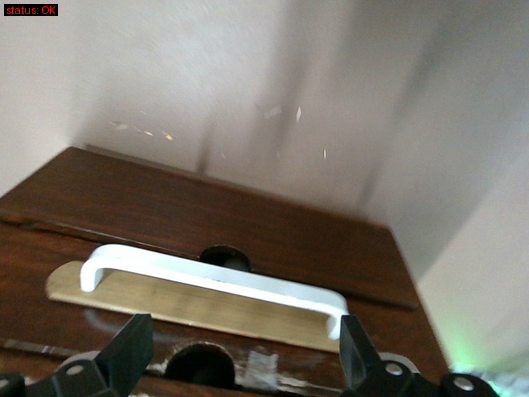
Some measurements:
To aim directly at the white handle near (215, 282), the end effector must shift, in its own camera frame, up.
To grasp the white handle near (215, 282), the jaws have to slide left.
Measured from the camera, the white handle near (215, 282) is nineteen centimetres away.
